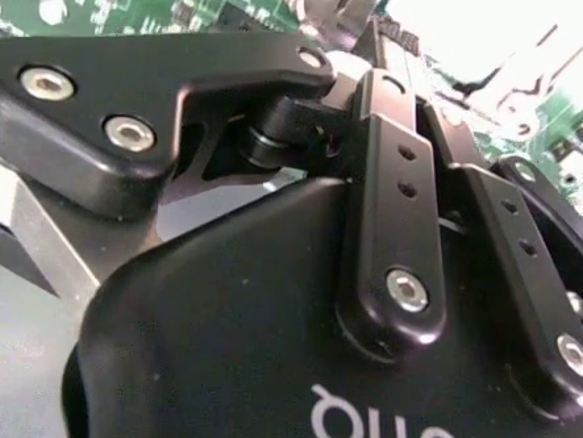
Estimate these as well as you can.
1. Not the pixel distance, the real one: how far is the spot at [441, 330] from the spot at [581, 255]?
0.05 m
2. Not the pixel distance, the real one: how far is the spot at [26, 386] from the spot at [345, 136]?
0.08 m
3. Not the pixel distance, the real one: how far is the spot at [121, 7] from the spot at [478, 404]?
0.15 m
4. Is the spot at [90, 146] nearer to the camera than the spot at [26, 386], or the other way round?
the spot at [90, 146]
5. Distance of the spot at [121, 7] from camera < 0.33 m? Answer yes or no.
yes
